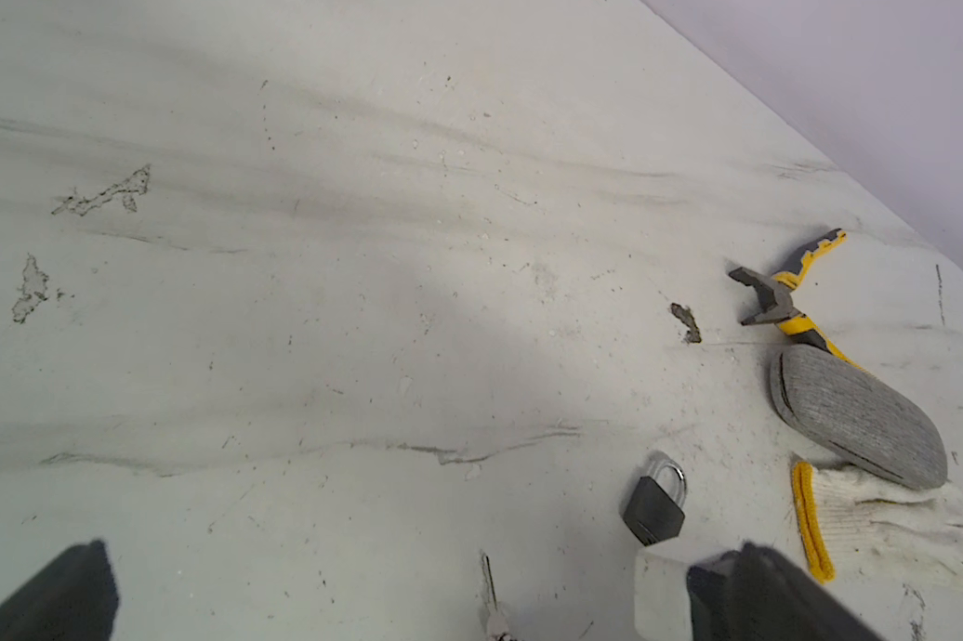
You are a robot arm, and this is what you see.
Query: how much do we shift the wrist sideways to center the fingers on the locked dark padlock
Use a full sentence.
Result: To be in line with the locked dark padlock, the fingertips should slide 5.1 inches to the right.
